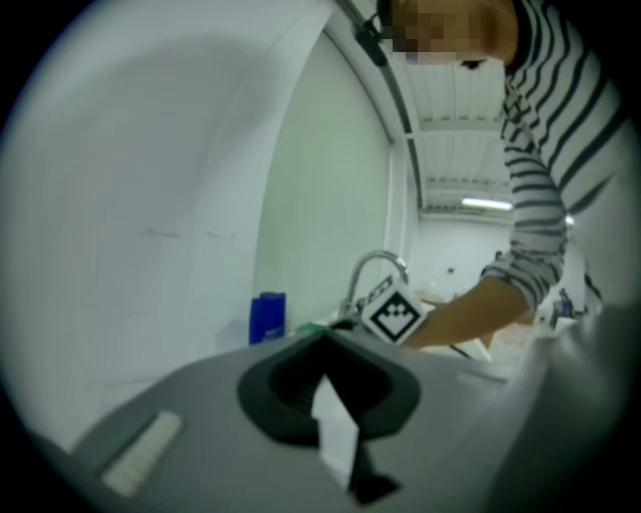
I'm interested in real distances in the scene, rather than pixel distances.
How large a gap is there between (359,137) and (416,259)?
4.099m

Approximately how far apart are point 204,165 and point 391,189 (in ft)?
6.067

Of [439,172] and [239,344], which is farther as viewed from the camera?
[439,172]

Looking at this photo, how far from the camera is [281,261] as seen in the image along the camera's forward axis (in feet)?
1.494

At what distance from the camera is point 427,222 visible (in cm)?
388.2

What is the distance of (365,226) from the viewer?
1.027m

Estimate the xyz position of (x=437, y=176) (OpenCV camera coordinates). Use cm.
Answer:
(235.2, -164.9, 244.9)

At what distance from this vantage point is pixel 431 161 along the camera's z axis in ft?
6.841

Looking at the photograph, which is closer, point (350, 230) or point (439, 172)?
point (350, 230)

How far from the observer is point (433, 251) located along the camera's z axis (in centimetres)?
378.1

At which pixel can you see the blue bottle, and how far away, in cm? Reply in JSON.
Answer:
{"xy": [266, 317], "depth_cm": 17.3}

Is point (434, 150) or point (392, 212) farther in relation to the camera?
point (434, 150)

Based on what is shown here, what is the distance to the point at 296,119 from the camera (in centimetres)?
42.2

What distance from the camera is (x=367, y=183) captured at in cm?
99.4

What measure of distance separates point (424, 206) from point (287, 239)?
4.454 m

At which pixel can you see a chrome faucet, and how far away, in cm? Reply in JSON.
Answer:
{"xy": [379, 253], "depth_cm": 36.4}

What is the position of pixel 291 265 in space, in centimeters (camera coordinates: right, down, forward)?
(-10.1, 2.7, 49.1)

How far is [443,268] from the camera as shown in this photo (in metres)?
3.631

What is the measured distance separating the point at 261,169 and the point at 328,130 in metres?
0.575
